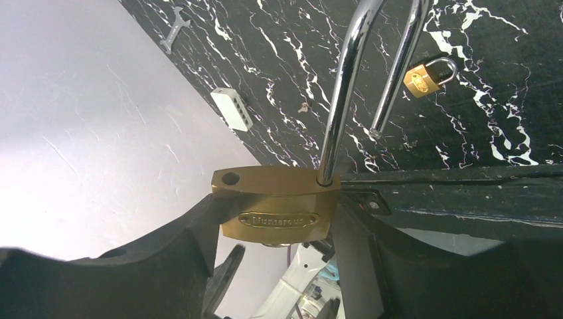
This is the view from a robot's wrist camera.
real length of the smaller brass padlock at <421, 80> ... 55mm
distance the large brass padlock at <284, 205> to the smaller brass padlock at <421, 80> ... 281mm
